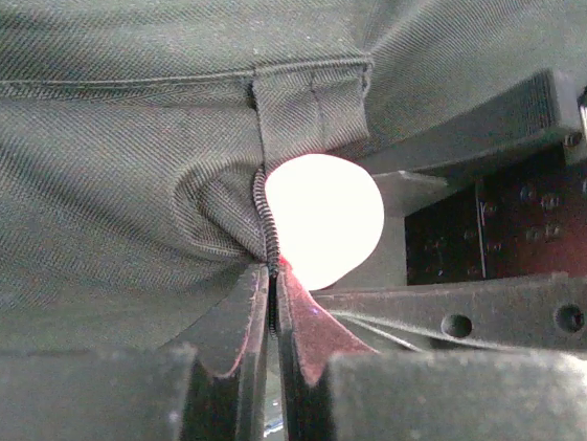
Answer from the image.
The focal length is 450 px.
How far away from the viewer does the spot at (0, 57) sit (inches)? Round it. 5 in or so.
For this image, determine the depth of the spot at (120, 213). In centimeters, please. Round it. That's 13 cm.
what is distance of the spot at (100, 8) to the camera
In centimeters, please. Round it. It's 12 cm away.
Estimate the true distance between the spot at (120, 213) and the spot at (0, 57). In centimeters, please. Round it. That's roughly 5 cm.
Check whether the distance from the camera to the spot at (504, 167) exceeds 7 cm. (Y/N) Y
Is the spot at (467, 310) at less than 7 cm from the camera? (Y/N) N
